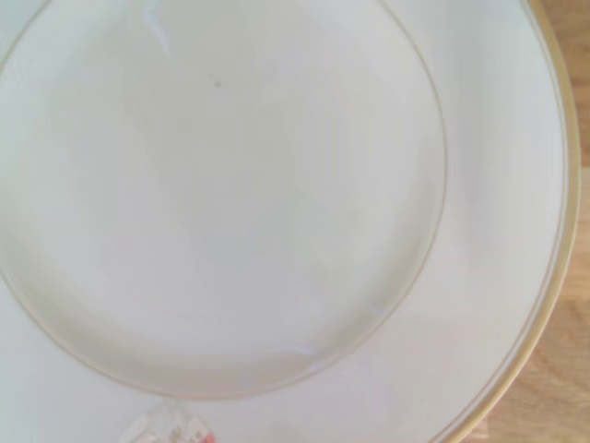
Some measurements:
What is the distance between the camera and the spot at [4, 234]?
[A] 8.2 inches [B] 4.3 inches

[A]

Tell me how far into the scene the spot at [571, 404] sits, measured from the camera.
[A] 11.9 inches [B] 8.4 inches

[B]

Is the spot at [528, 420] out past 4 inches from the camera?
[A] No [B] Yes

[B]

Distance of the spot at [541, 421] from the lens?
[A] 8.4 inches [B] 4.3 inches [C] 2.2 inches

[A]

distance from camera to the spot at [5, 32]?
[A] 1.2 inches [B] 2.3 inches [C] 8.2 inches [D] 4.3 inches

[C]

